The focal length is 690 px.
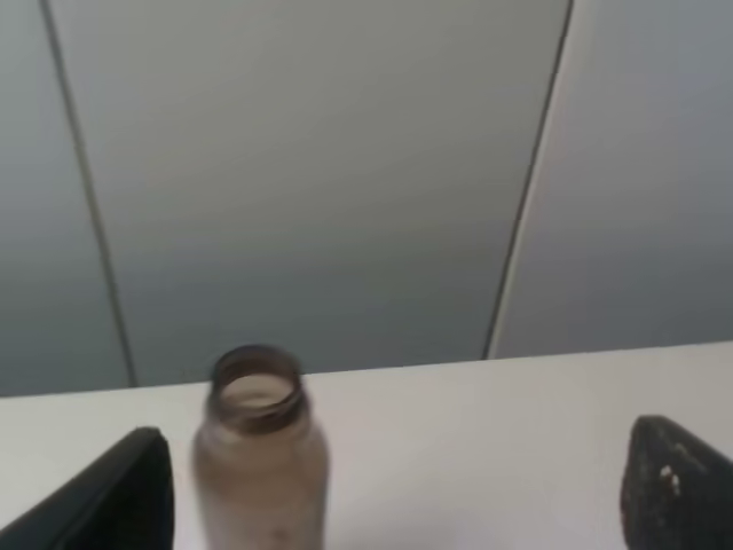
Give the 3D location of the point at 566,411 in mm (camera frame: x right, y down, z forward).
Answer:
(169, 118, 586)

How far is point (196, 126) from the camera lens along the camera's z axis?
1.830 feet

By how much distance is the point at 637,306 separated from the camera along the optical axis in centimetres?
73.4

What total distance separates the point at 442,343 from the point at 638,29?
361 millimetres

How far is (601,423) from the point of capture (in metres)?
0.581

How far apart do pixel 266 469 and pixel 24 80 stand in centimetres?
37.2

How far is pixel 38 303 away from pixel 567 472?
48.1cm

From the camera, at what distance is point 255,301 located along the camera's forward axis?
67.8 centimetres

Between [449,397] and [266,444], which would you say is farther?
[449,397]

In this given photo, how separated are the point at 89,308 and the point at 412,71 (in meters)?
0.365

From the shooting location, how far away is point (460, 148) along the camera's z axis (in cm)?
60.6

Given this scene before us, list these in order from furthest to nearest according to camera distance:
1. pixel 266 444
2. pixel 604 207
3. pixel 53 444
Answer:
1. pixel 604 207
2. pixel 53 444
3. pixel 266 444

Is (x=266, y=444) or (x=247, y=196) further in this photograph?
(x=247, y=196)

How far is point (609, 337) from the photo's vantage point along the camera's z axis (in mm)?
769

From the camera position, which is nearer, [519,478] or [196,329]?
[519,478]

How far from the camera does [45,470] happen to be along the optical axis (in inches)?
18.95

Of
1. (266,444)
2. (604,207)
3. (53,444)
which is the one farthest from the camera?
(604,207)

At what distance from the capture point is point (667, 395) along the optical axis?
61.7 centimetres

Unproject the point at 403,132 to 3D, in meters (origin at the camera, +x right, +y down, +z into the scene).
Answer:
(0.033, -0.117, 0.588)

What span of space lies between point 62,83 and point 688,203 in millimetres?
553

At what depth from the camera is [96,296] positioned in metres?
0.646

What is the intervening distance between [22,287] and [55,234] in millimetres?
69

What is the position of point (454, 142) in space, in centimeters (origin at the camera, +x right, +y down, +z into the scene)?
(7.7, -11.1, 60.1)
